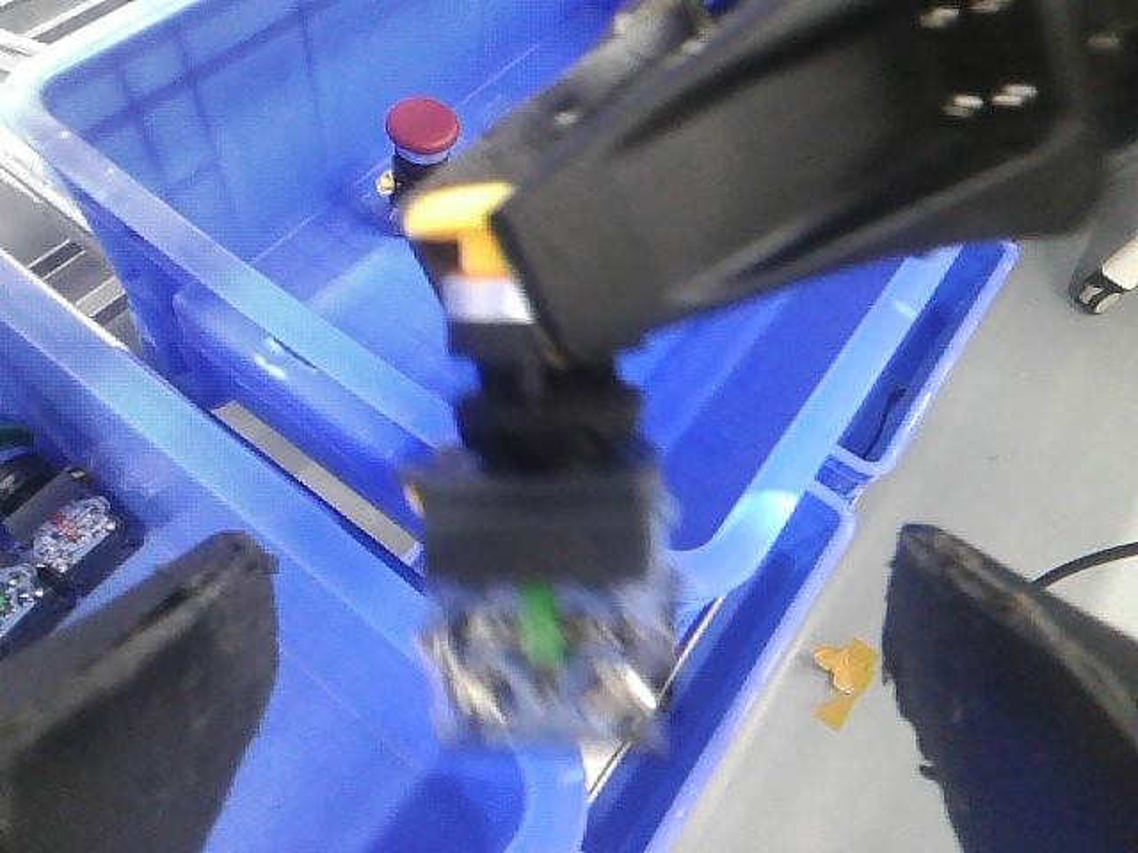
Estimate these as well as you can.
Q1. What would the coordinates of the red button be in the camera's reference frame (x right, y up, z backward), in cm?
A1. (-7.6, 13.6, -45.6)

